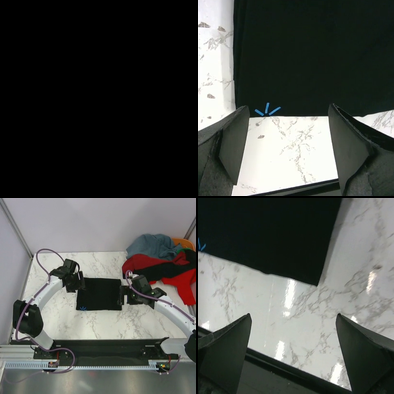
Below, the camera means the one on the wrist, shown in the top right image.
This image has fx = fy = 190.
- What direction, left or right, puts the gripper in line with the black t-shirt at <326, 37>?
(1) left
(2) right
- 2
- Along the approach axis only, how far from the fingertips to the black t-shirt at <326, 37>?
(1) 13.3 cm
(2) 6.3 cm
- 1
